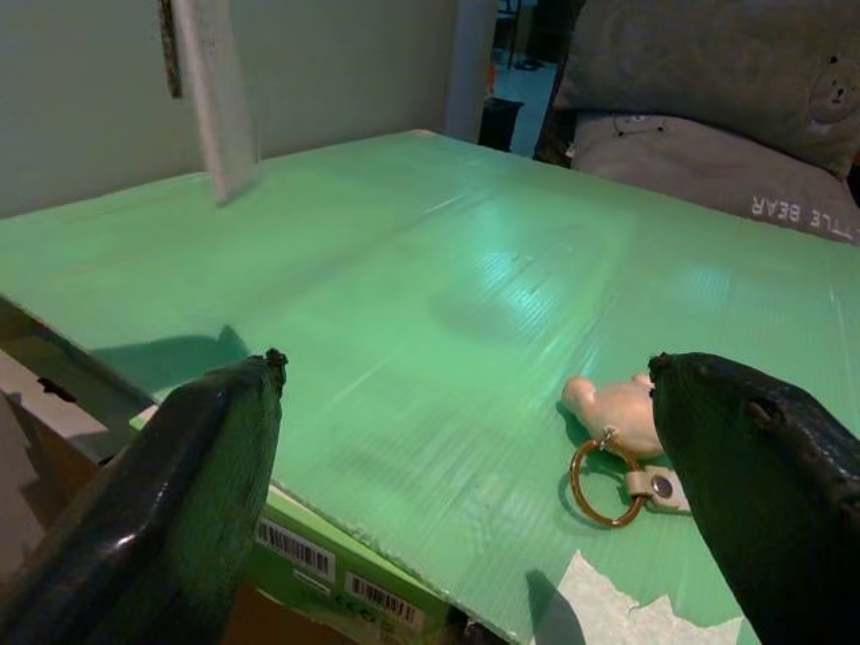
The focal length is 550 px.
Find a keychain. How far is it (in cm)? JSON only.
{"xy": [616, 413], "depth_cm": 19.9}
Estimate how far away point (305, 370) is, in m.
0.238
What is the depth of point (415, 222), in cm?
40.4
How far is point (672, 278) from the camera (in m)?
0.374
